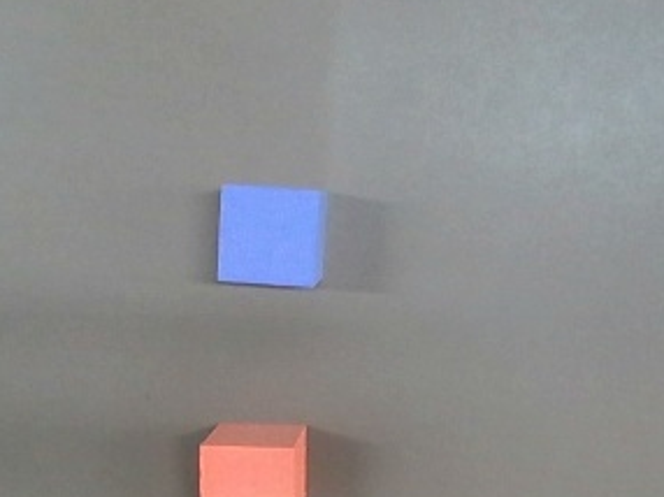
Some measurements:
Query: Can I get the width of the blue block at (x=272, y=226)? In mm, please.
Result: It measures about 64 mm.
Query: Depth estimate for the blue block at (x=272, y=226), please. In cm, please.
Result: Roughly 55.1 cm.
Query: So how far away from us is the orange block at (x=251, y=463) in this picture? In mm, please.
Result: Close to 579 mm.
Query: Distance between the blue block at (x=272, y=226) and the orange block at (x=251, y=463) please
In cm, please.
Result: ~15.2 cm
